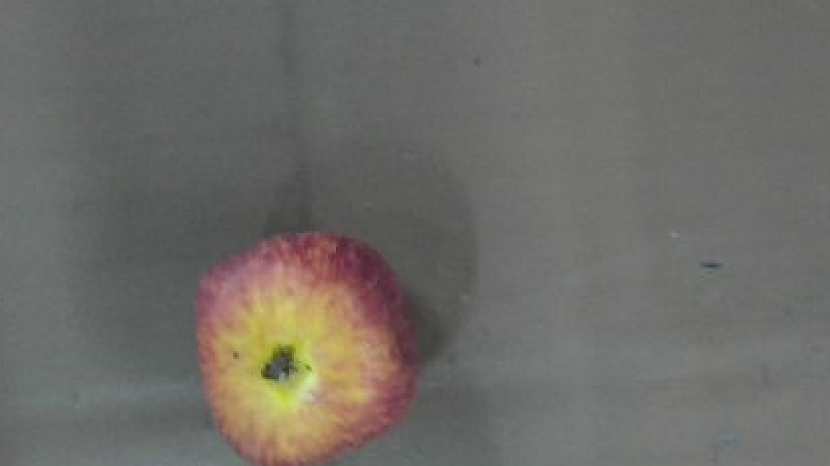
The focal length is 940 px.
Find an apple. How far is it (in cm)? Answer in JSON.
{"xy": [308, 349], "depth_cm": 25.6}
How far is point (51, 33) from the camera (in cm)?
31.4
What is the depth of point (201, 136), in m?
0.32
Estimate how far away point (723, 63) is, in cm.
30.7
